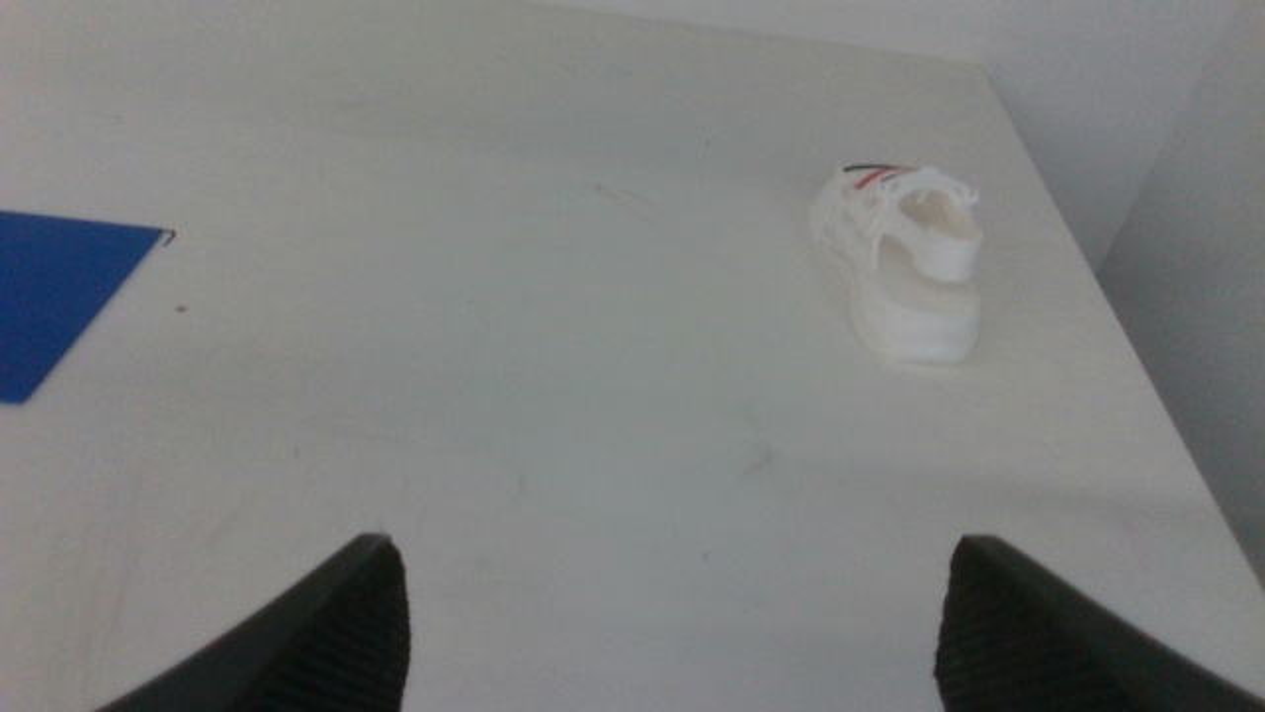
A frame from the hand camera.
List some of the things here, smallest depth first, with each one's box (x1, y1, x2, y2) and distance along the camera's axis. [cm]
- blue mat: [0, 212, 164, 403], 34.8 cm
- white shoe: [810, 166, 982, 364], 36.5 cm

